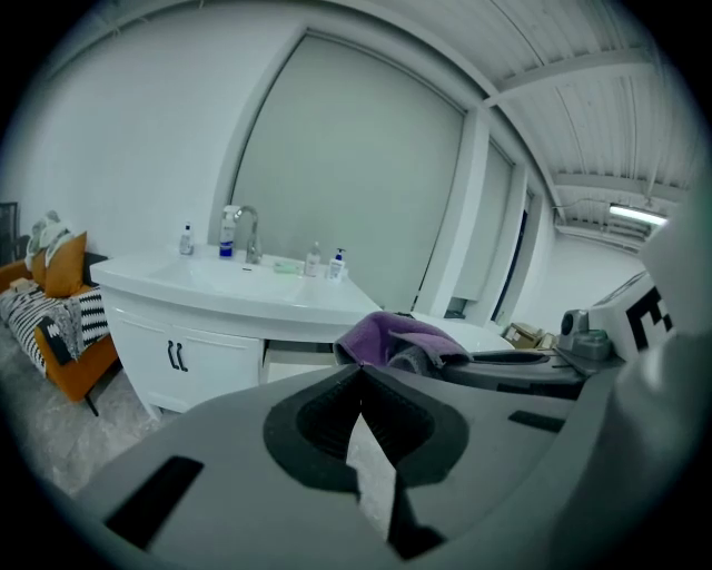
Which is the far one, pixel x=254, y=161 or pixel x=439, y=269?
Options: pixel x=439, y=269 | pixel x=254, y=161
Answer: pixel x=439, y=269
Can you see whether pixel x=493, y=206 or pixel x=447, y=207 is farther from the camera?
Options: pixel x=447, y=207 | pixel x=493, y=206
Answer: pixel x=493, y=206
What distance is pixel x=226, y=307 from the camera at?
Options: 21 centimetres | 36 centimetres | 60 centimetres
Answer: 36 centimetres
